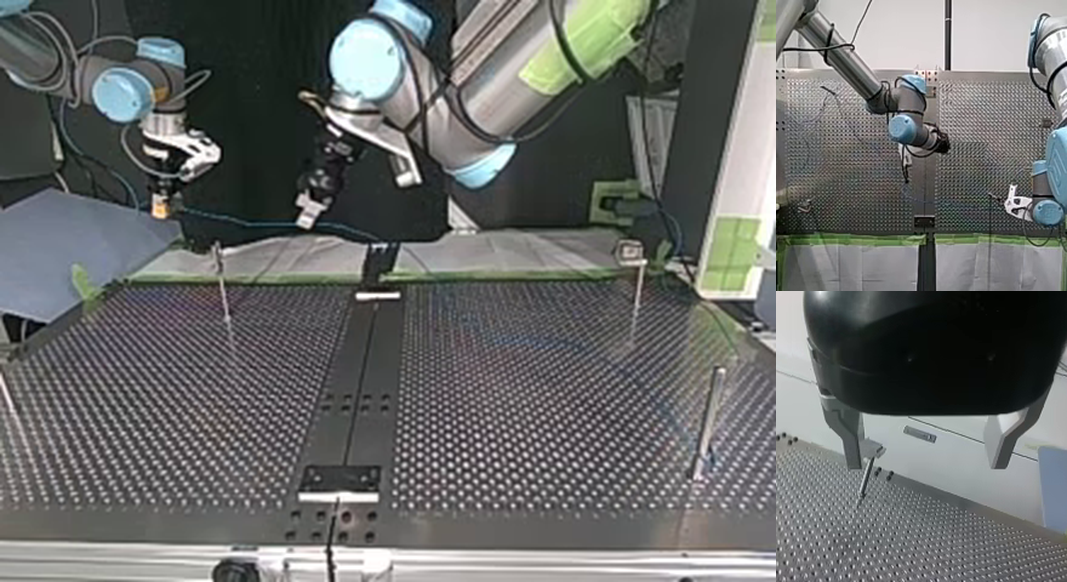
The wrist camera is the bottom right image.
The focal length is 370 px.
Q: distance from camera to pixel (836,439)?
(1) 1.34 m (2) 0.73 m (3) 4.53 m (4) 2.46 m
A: 1
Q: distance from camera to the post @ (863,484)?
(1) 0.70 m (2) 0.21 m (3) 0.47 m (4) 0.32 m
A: 1
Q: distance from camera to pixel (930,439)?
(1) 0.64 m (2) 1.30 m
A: 2
